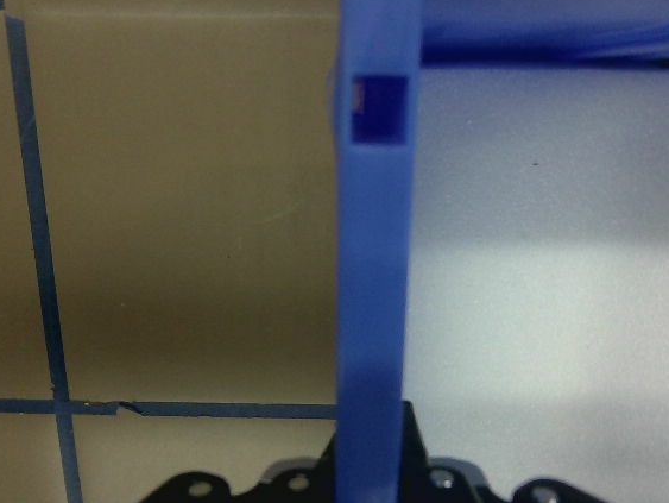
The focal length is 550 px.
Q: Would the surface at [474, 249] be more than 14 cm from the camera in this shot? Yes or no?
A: yes
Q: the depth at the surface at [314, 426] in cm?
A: 35.5
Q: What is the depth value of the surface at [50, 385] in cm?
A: 35.0
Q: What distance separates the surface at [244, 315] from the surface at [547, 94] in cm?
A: 21.2
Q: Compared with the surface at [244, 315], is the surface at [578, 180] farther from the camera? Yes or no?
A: no
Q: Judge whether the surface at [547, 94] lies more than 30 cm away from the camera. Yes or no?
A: no
